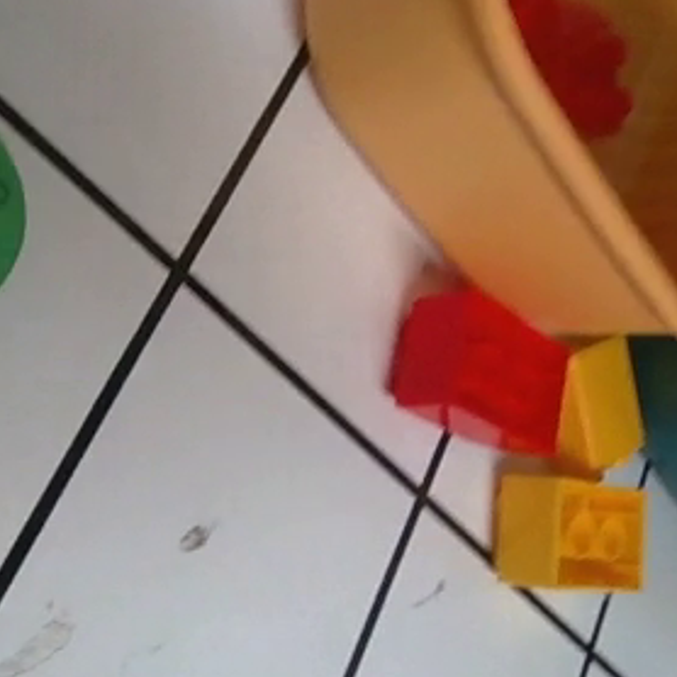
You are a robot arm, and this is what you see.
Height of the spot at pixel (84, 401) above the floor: 0.0 cm.
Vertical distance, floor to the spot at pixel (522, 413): 2.2 cm.
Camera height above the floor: 17.9 cm.
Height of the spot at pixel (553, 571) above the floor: 2.3 cm.
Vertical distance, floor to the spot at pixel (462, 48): 5.4 cm.
